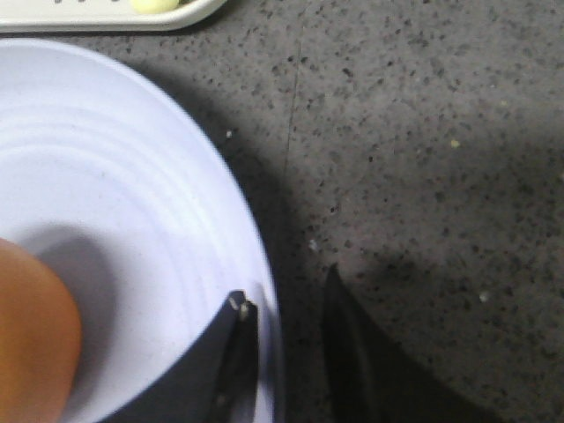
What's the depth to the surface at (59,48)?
14.8 centimeters
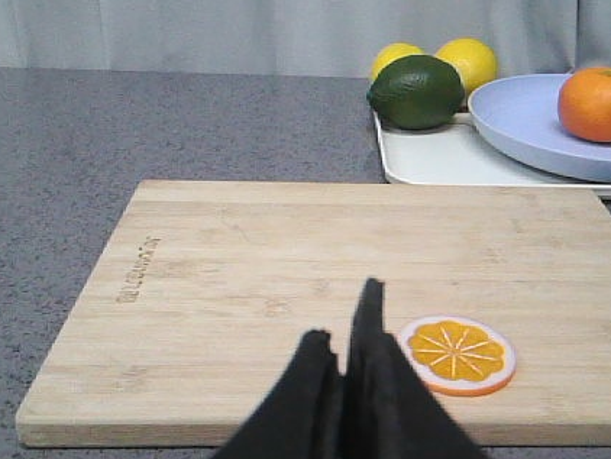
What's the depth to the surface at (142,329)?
36.6 centimeters
